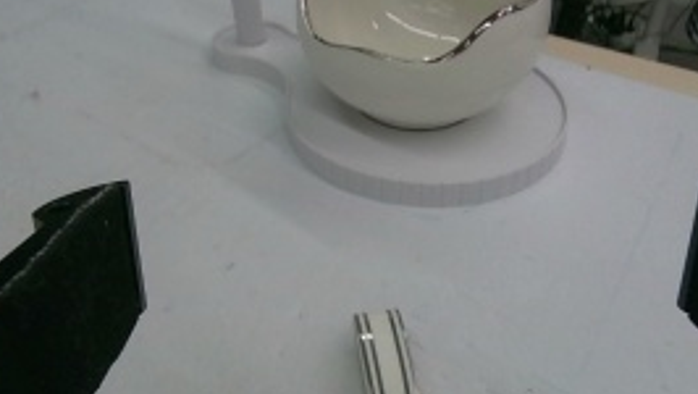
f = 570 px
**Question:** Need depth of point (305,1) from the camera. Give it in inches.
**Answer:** 11.5 in

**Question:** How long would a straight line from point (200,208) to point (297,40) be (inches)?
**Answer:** 6.6 in

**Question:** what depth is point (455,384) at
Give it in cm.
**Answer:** 21.2 cm

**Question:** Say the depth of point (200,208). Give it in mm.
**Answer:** 290 mm

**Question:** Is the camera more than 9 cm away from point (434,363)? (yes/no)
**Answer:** Yes

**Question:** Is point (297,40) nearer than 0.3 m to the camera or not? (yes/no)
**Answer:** No

